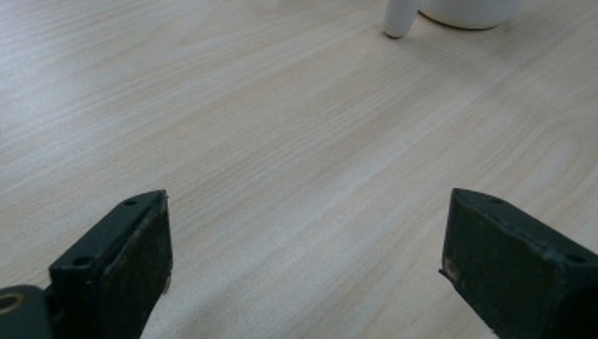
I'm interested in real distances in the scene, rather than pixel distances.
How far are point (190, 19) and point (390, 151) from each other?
150mm

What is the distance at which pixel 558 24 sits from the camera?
266 mm

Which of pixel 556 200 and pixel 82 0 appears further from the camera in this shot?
pixel 82 0

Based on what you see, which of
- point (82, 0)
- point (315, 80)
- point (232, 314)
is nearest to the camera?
point (232, 314)

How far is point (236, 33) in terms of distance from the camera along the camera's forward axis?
0.223 m

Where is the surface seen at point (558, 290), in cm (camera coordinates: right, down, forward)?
(4.3, 2.0, 6.3)

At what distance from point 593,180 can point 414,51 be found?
0.372 ft

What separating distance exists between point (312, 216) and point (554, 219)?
4.00 inches

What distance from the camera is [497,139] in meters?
0.185

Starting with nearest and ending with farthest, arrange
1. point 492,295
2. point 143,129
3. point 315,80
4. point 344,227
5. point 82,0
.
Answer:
1. point 492,295
2. point 344,227
3. point 143,129
4. point 315,80
5. point 82,0

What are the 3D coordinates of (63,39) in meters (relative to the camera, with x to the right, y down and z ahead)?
(-0.134, -0.074, 0.204)

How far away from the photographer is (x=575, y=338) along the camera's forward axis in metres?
0.065

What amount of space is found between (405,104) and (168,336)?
154 mm

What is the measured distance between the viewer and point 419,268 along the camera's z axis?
13.6cm

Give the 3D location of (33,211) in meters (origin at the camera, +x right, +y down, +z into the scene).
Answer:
(-0.102, 0.016, 0.134)

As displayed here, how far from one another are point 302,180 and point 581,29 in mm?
241

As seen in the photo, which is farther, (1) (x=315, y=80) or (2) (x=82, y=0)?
(2) (x=82, y=0)

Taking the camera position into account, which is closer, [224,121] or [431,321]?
[431,321]

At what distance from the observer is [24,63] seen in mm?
188

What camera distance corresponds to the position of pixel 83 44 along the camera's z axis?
20.3cm

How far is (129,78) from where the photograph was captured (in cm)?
18.8

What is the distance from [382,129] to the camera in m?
0.181

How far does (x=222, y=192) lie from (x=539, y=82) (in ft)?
0.633
